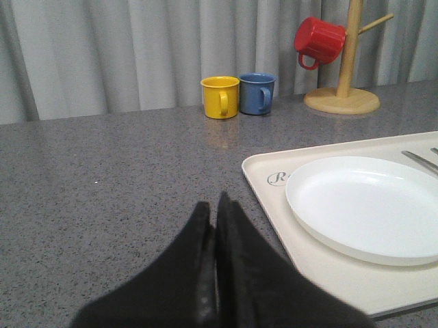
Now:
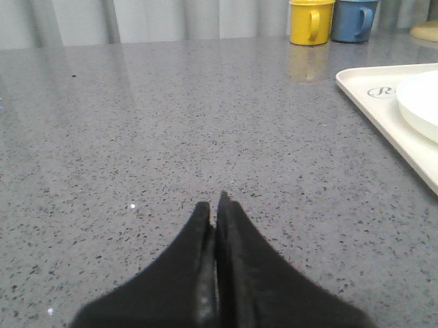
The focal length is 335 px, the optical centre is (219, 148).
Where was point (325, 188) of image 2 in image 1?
hidden
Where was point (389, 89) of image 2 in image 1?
[284, 175]
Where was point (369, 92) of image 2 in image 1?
[269, 179]
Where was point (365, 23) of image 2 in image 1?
[265, 101]
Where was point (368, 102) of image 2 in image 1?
[267, 193]
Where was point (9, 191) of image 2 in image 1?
out of view
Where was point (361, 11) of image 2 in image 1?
[261, 91]
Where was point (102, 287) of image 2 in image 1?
out of view
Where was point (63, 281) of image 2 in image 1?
out of view
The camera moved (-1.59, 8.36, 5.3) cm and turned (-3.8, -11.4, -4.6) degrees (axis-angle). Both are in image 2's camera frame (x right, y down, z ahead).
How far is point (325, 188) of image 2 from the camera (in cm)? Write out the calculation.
In image 1: hidden, so can't triangulate
Depth by eye ≈ 23.0 cm
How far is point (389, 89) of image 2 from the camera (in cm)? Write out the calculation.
In image 1: (284, 175)
Lens distortion: small
With the camera's turn undone = (284, 175) rotated by (3.8, 11.4, 4.6) degrees = (355, 162)
Shift in y = 162 - 89 = 73 px
Pixels from centre = 162 - 148 = 14 px
Depth = (focal length * move down - pixels from centre * move ahead) / shift = (335 * 8.36 - 14 * 5.3) / 73 = (2800.6 - 74.2) / 73 = 2726.4 / 73 = 37.3 cm
